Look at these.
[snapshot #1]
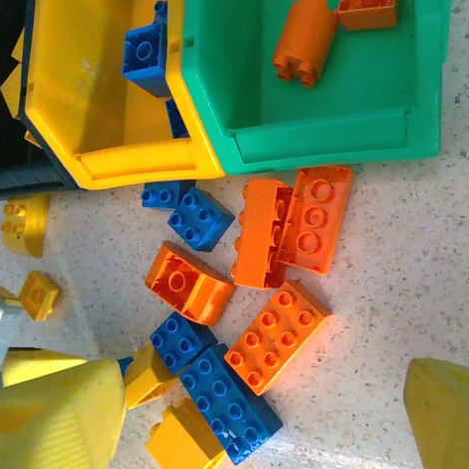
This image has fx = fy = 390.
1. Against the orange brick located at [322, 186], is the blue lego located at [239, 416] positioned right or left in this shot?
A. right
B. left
B
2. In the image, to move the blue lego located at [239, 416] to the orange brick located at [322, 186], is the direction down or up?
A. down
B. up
B
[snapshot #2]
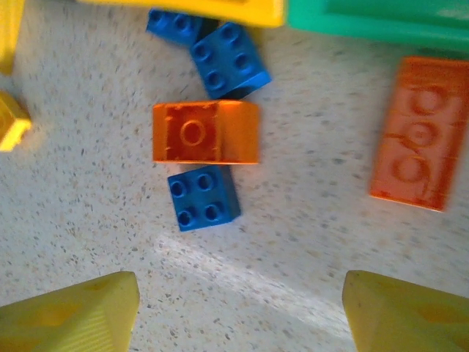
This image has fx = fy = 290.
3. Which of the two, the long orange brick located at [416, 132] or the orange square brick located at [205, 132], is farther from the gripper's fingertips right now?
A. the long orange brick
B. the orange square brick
A
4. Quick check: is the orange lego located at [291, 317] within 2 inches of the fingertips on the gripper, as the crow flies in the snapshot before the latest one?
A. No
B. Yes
A
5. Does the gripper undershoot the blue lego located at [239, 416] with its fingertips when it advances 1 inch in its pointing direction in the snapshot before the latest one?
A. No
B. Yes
B
